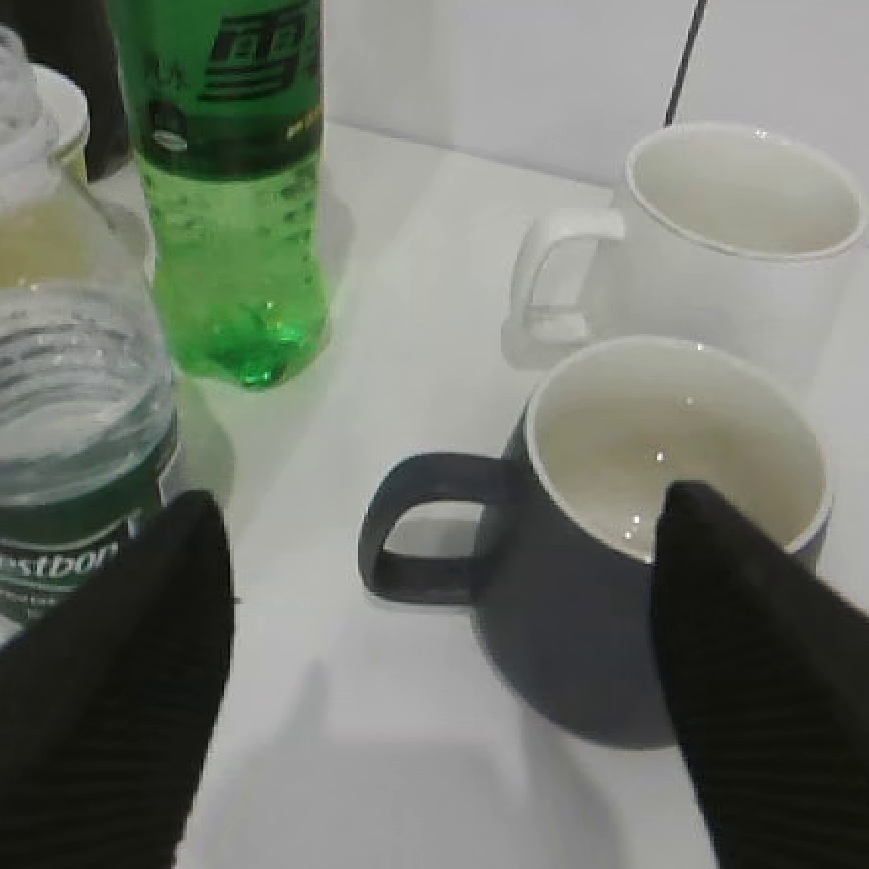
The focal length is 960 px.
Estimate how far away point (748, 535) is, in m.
0.102
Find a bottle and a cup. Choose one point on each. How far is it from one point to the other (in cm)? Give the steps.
Bottle: at (215, 12), depth ~ 25.3 cm
Cup: at (636, 415), depth ~ 27.3 cm
Difference in the image plane ~ 15.5 cm
Depth difference = 27.3 - 25.3 = 2.0 cm
Distance = sqrt(difference in the image plane**2 + depth difference**2) = sqrt(15.5**2 + 2.0**2) = 15.6 cm
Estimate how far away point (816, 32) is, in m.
0.393
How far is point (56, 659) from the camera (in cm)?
8.0
